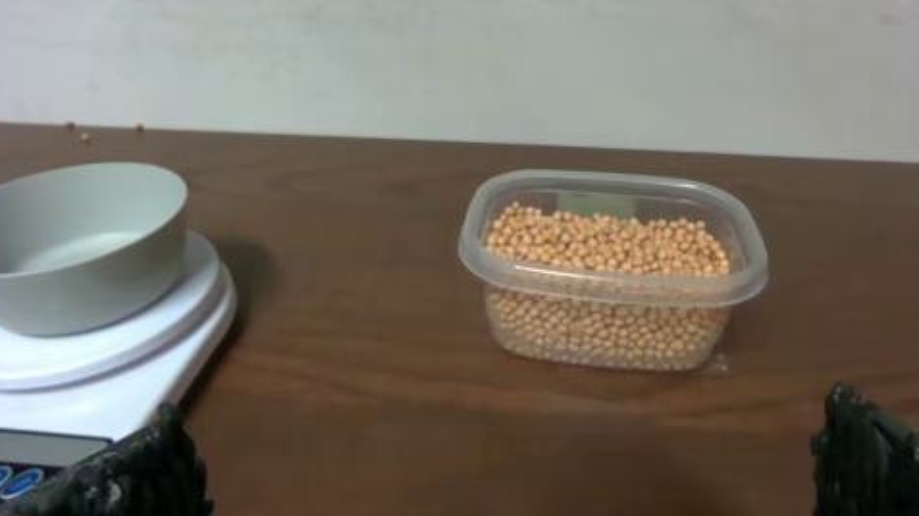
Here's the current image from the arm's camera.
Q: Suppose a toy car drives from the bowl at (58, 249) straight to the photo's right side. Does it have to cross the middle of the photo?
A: Yes
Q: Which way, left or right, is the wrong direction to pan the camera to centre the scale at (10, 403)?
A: Right
